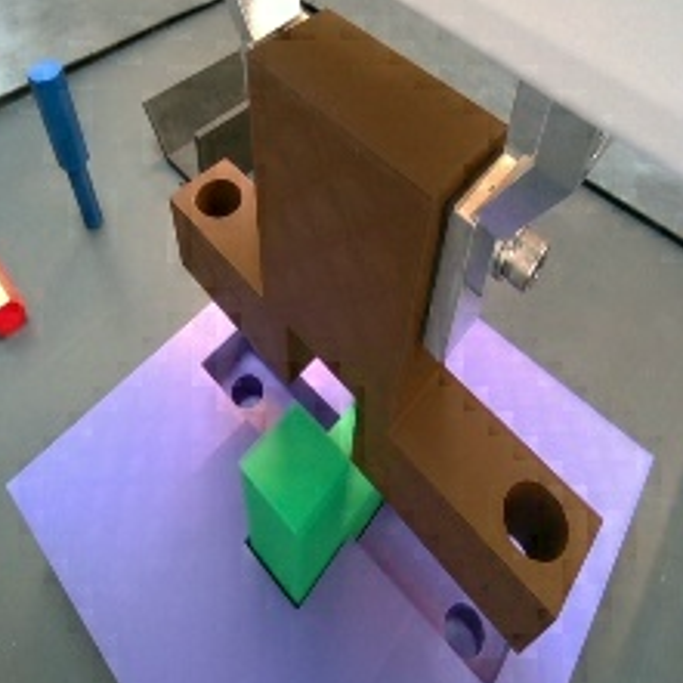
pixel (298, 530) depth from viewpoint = 16.7 cm
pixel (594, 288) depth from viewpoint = 38.9 cm
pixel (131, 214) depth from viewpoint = 40.4 cm
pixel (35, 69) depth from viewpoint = 32.1 cm
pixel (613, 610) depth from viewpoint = 26.8 cm
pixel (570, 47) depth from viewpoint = 6.3 cm
